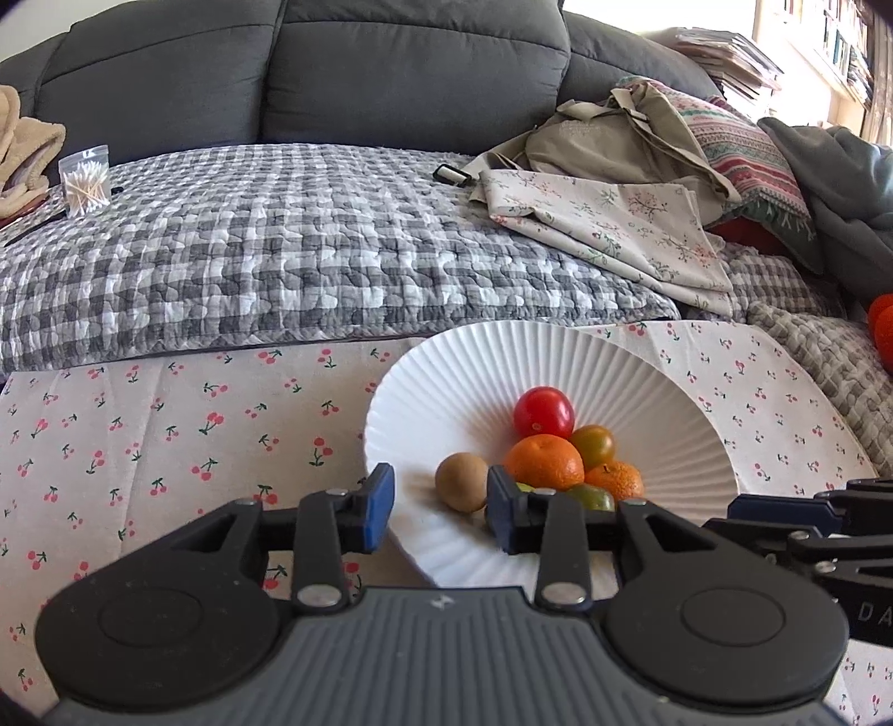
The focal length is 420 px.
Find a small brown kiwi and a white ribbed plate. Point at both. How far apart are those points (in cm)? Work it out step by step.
Small brown kiwi: pixel (460, 479), depth ≈ 18.2 cm
White ribbed plate: pixel (447, 396), depth ≈ 24.1 cm
Difference in the image plane ≈ 3.5 cm
Depth difference = 24.1 - 18.2 = 5.9 cm
Distance = √(difference in the image plane² + depth difference²) = √(3.5² + 5.9²) = 6.9 cm
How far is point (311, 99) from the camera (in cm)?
60.0
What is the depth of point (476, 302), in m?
0.322
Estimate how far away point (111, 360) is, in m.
0.251
